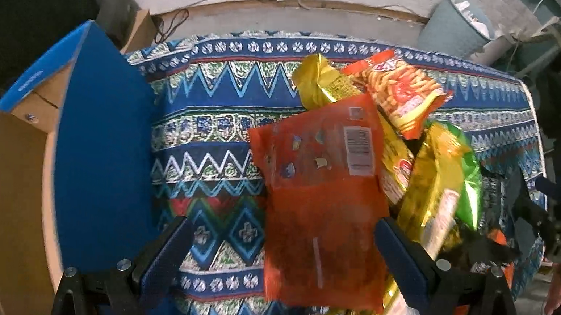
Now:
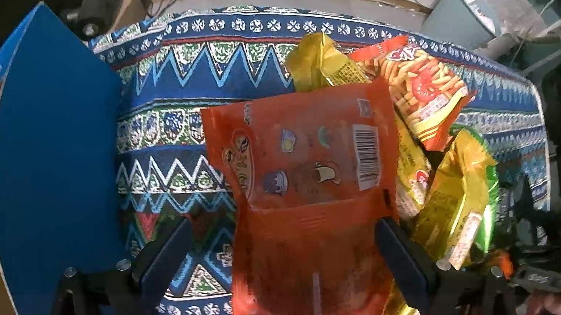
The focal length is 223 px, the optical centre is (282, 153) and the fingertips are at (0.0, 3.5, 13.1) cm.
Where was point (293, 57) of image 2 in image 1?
[297, 73]
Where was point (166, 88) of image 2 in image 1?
[196, 97]
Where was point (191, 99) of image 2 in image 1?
[217, 106]
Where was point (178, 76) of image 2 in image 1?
[206, 89]
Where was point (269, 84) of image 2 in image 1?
[280, 94]
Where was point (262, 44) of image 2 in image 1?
[273, 62]
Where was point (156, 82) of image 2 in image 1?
[188, 93]
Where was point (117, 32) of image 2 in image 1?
[147, 50]
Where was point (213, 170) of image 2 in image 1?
[237, 162]
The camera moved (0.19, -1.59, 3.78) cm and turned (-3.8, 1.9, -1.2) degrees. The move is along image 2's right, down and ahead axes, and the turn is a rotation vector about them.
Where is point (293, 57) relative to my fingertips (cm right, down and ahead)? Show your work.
Match in image 1: (297, 73)
Lens distortion: small
Without the rotation = (297, 73) rotated by (3.8, -1.9, 1.2) degrees = (292, 56)
Disparity in x = 292 - 293 = -1 px, too small to triangulate
Depth by eye ≈ 13.9 cm
Right of the camera ≈ 0.7 cm
Down from the camera ≈ -6.4 cm
Offset = (right, down, depth) - fingertips = (0.7, -6.4, 13.9) - (0.0, 3.5, 13.1) = (0.7, -9.9, 0.8) cm
Would the fingertips close on that exact spot? no
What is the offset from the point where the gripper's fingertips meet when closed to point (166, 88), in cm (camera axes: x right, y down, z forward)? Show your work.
Match in image 1: (196, 97)
Lens distortion: too large to triangulate
Depth by eye ≈ 13.6 cm
Right of the camera ≈ -8.2 cm
Down from the camera ≈ -4.6 cm
Offset = (right, down, depth) - fingertips = (-8.2, -4.6, 13.6) - (0.0, 3.5, 13.1) = (-8.2, -8.1, 0.5) cm
Would the fingertips close on that exact spot? no
